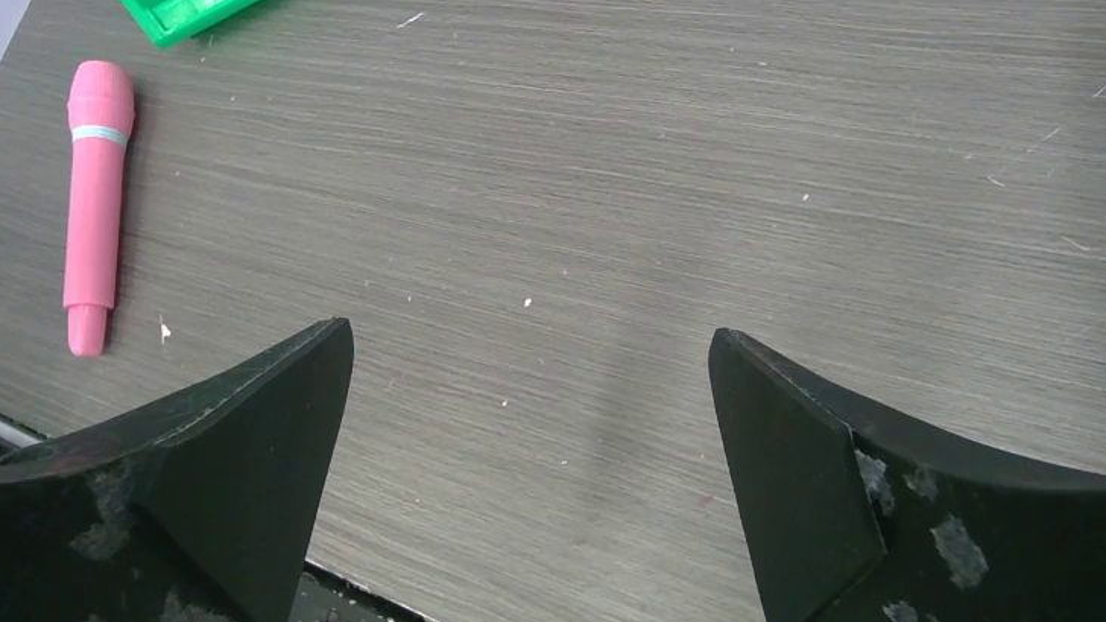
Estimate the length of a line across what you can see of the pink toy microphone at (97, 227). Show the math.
Real span ≈ 23.0 cm
Endpoints: (94, 355), (101, 62)
Apparent span = √((101 − 94)² + (355 − 62)²) = 293 px
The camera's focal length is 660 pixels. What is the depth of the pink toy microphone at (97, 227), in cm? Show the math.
Depth = focal length × real span ÷ apparent span = 660 × 23.0 ÷ 293 = 51.8 cm
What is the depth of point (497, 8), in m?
0.471
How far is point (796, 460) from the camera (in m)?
0.101
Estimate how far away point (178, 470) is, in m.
0.080
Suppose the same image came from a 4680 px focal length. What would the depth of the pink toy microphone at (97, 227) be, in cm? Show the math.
Depth = focal length × real span ÷ apparent span = 4680 × 23.0 ÷ 293 = 367.4 cm
